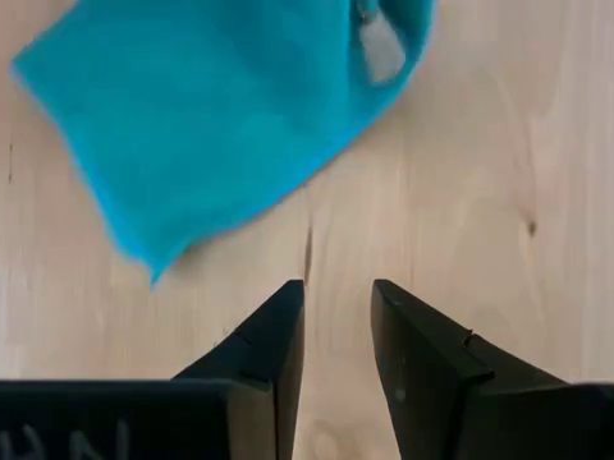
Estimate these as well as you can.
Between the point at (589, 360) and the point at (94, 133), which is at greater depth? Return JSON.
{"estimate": "point at (94, 133)"}
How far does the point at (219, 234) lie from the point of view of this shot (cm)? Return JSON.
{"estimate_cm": 19.3}
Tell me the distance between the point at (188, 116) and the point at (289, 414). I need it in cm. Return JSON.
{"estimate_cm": 15.8}
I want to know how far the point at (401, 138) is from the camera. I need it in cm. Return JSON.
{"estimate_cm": 18.3}
